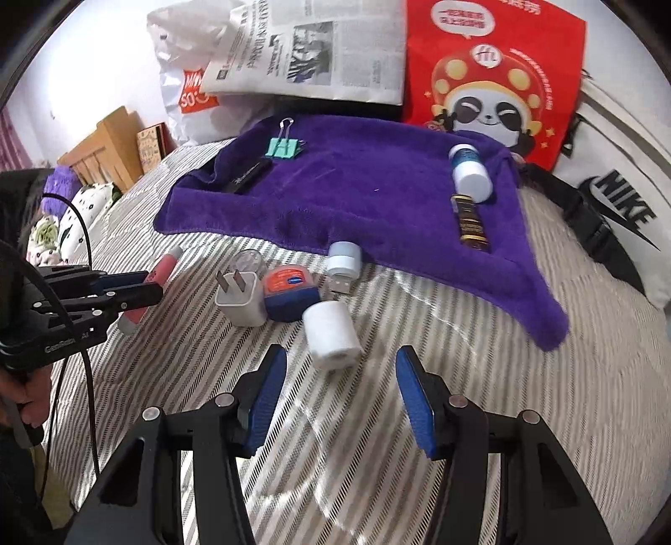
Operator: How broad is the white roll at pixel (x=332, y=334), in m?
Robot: 0.027 meters
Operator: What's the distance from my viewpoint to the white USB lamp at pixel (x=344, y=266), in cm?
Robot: 16.8 centimeters
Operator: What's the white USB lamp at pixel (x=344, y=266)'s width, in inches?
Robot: 0.9 inches
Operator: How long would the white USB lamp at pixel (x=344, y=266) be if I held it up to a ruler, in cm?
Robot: 3.5 centimeters
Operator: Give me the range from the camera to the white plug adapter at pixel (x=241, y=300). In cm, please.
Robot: 14.9 centimeters
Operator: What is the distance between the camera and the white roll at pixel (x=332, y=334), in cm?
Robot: 13.5 centimeters
